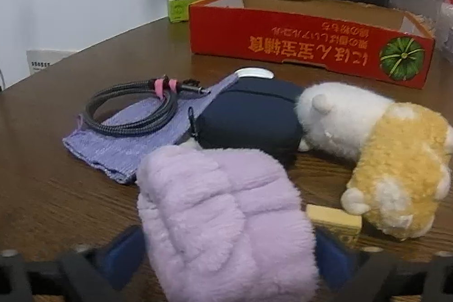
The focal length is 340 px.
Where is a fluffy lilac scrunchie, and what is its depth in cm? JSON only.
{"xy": [229, 235], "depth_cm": 11.1}
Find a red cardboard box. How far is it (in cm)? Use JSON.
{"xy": [340, 36], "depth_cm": 38.2}
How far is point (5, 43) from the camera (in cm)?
117.7
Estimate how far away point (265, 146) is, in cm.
21.1
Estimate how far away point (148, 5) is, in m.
0.854
